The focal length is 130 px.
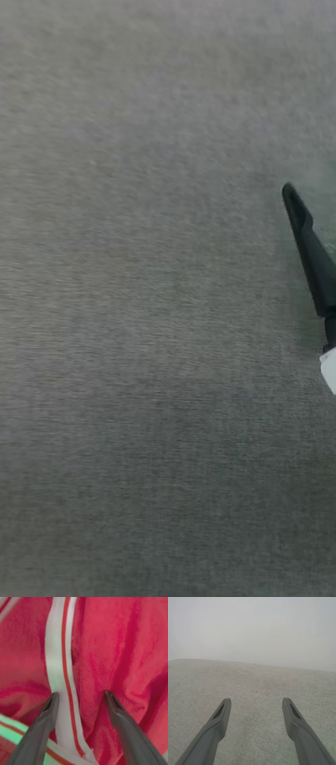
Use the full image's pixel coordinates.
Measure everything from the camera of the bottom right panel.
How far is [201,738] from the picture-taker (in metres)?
0.08

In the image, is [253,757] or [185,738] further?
[185,738]

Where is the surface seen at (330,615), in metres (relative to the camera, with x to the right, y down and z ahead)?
(0.199, -0.167, 0.312)

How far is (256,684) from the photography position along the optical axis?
0.828 feet

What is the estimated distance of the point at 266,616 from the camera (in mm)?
380

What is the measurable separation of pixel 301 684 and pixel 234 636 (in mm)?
332

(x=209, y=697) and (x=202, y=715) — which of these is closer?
(x=202, y=715)

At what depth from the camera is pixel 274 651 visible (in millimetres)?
429

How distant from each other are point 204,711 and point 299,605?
347 millimetres

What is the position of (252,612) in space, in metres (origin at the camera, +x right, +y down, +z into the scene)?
(0.002, -0.216, 0.391)

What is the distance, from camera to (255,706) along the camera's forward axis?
0.652 feet

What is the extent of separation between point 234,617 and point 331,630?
300 mm

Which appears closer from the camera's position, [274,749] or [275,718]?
[274,749]

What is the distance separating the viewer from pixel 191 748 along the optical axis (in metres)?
0.07

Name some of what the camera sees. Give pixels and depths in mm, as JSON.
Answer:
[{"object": "pale wall", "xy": [253, 626], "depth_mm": 415}]

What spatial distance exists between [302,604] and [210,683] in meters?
0.31

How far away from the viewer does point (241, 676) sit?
0.943 ft

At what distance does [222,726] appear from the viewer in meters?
0.10
